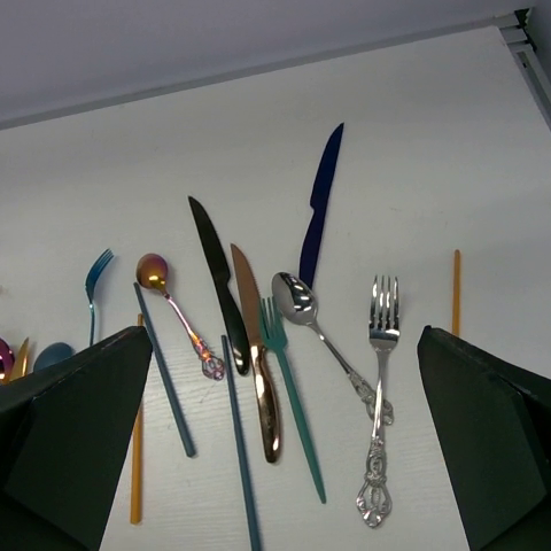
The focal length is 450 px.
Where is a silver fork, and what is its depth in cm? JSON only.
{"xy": [372, 499], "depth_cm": 34.6}
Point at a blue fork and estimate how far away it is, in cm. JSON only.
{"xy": [107, 255], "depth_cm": 48.4}
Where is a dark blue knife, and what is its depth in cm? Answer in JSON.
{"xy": [326, 169], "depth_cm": 48.9}
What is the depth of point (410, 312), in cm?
40.6
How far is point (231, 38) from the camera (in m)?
0.56
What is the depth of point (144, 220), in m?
0.50
